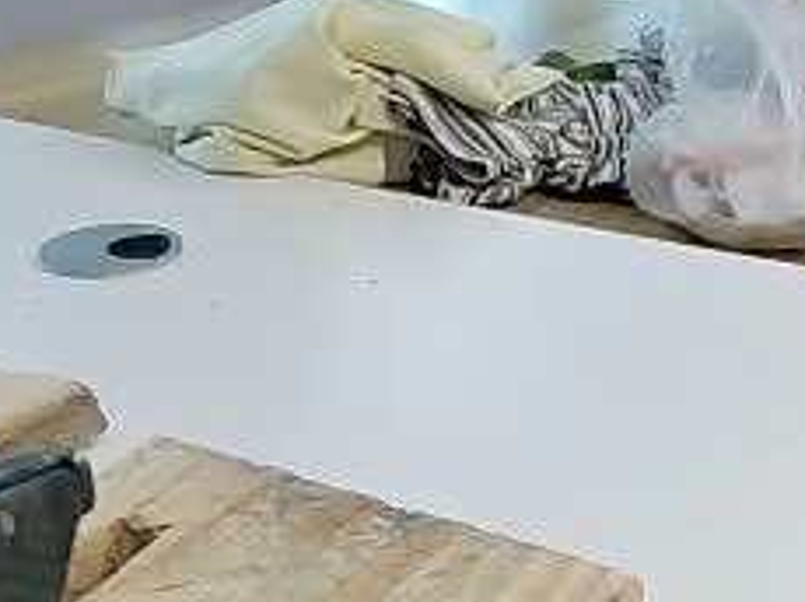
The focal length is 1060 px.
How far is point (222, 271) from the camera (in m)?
0.453
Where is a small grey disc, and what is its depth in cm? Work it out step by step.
Pixel: (99, 250)
Endpoints: (40, 252), (180, 252)
Apparent span = 180 - 40 = 140 px
Actual span: about 5.9 cm
Distance = focal length * actual span / apparent span = 1060 * 5.9 / 140 = 44.7 cm
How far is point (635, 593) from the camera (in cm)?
22.5
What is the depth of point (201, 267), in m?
0.456
